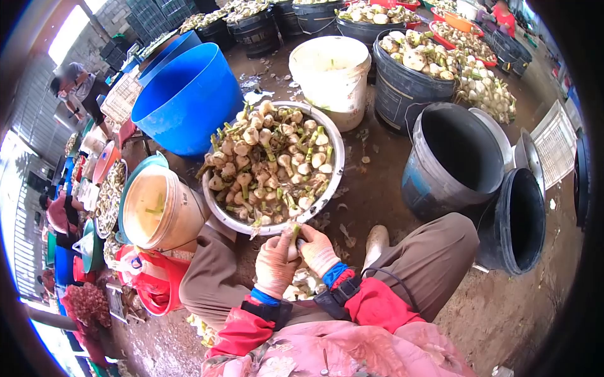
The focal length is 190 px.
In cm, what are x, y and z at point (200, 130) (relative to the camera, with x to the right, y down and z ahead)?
(-44.8, -25.6, 74.4)

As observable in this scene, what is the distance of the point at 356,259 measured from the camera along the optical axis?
2.148ft

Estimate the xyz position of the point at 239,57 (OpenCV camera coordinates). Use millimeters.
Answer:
(-538, -1147, 1350)

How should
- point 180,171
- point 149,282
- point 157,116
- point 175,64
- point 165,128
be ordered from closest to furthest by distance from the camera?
point 149,282, point 157,116, point 165,128, point 175,64, point 180,171

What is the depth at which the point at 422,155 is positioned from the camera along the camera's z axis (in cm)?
42.9

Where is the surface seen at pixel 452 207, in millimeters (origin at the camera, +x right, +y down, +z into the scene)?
(441, 57, 439)

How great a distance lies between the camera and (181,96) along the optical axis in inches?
22.99

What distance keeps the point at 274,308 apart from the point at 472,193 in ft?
1.77

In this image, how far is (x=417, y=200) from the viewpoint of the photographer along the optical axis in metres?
0.58

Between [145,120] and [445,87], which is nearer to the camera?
[445,87]

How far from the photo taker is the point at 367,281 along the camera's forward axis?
1.128ft

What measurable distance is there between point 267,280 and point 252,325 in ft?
0.33

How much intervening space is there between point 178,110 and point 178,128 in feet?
0.34

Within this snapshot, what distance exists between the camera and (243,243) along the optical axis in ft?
2.33

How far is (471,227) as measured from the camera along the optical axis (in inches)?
9.38

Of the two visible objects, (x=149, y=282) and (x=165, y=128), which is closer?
(x=149, y=282)

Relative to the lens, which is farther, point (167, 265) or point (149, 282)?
point (167, 265)

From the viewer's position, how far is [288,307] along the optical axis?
357mm

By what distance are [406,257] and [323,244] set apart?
171mm

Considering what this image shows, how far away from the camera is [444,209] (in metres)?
0.50

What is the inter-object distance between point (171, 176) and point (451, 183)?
81.4 centimetres

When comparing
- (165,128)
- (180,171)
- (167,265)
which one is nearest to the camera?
(167,265)

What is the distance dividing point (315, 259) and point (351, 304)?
11.7 cm
